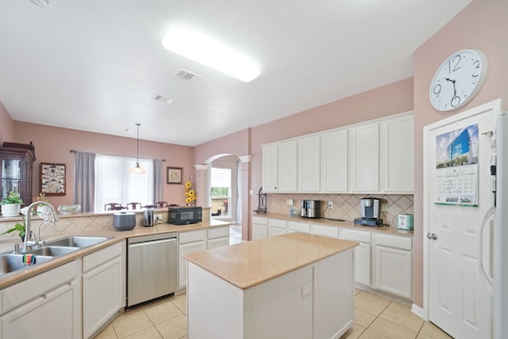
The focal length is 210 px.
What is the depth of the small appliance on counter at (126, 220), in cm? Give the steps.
Edges: (112, 221), (136, 221)
Actual span ≈ 28.9 cm
Apparent span = 136 - 112 = 24 px
Distance = focal length · actual span / apparent span = 210 · 28.9 / 24 = 252.9 cm
